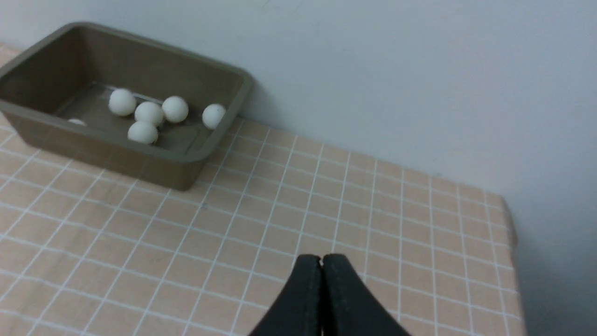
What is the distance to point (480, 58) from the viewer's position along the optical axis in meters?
0.57

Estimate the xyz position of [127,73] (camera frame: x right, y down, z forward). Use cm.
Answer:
(-29.3, -16.5, 69.0)

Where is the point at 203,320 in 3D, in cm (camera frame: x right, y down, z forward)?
(-11.5, 16.0, 46.7)

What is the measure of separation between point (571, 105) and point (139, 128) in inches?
23.88

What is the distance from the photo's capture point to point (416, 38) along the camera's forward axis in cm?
57.4

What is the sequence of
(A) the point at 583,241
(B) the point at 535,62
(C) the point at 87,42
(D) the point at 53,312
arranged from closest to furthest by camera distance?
(D) the point at 53,312
(B) the point at 535,62
(C) the point at 87,42
(A) the point at 583,241

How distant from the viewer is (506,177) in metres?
0.69

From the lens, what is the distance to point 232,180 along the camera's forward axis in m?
0.62

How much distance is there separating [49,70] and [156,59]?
148 mm

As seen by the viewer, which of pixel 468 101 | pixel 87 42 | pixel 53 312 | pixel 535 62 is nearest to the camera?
pixel 53 312

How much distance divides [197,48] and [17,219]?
342mm

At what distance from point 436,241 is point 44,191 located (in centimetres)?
53.5

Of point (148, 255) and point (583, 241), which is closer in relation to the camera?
point (148, 255)

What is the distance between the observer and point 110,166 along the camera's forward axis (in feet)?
1.89

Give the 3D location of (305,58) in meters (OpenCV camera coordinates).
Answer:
(-0.003, -0.175, 0.630)

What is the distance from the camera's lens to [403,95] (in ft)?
2.09

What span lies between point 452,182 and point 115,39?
58.8cm

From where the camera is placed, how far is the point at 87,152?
56.1 centimetres

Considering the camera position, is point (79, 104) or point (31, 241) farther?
point (79, 104)

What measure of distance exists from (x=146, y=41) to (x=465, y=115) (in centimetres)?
49.8

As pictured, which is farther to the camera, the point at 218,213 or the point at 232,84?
the point at 232,84

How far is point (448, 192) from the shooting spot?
0.70 metres

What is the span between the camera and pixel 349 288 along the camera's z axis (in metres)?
0.09
